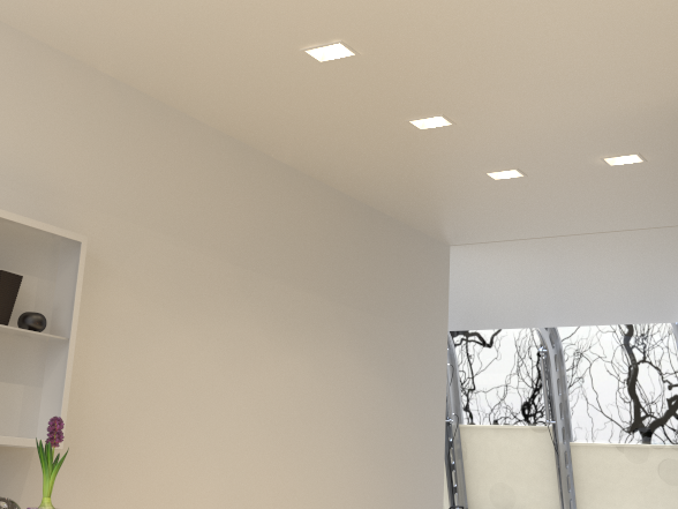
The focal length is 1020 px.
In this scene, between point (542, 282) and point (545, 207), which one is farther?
point (542, 282)

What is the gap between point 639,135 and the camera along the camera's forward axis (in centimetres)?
537

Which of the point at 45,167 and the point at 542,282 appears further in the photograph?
the point at 542,282

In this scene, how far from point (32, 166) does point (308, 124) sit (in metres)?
1.57

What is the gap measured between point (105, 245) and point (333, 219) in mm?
2055

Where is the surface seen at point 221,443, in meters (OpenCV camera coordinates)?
(-0.62, 1.00, 5.47)

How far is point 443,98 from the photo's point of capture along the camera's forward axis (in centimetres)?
501

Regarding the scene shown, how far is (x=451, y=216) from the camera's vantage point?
714cm

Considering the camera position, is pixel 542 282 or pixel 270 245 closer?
pixel 270 245

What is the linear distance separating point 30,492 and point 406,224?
3751mm

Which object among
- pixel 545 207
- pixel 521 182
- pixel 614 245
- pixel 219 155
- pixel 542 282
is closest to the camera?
pixel 219 155

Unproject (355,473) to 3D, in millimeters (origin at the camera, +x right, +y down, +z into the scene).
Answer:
(106, 1397, 6579)

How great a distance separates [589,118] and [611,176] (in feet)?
3.25

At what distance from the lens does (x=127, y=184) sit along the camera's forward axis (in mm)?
4995

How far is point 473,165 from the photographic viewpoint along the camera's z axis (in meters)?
6.01

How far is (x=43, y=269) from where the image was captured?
4288 mm

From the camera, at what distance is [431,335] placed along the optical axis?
763cm

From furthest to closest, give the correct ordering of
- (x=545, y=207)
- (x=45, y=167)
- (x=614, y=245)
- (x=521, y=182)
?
(x=614, y=245) → (x=545, y=207) → (x=521, y=182) → (x=45, y=167)

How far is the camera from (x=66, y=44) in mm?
4605

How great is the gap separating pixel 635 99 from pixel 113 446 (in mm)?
2969

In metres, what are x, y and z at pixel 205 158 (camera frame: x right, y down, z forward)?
(-0.72, -0.52, 5.52)

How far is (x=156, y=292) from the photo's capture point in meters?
5.11

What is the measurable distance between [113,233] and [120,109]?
622 mm
